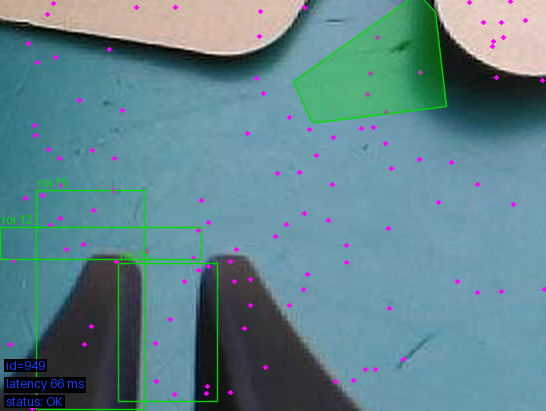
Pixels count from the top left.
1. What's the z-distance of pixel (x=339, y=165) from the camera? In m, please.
0.241 meters
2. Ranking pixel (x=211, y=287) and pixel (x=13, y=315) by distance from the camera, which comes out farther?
pixel (x=13, y=315)
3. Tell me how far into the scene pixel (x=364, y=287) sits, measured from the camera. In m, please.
0.232 meters
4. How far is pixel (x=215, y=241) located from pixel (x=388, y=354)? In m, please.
0.045 meters
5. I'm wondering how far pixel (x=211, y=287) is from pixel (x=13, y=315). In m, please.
0.129 meters
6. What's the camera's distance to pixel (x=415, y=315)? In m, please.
0.231 meters
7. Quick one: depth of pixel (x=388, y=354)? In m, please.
0.226 meters
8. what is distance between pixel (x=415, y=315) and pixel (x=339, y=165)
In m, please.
0.038 meters
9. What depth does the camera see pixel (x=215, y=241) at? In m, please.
0.234 meters
